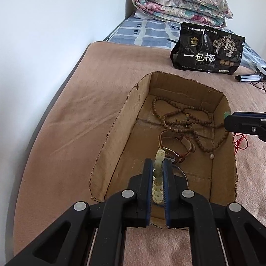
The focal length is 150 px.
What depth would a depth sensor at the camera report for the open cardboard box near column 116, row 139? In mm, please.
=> 223 mm
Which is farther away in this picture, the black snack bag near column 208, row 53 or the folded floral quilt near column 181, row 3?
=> the folded floral quilt
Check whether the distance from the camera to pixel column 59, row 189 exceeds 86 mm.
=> yes
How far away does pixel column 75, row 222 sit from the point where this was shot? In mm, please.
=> 61 mm
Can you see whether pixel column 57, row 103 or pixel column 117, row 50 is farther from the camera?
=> pixel column 117, row 50
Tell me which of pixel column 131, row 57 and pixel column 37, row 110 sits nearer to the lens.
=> pixel column 37, row 110
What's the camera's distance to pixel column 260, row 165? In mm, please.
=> 233 mm
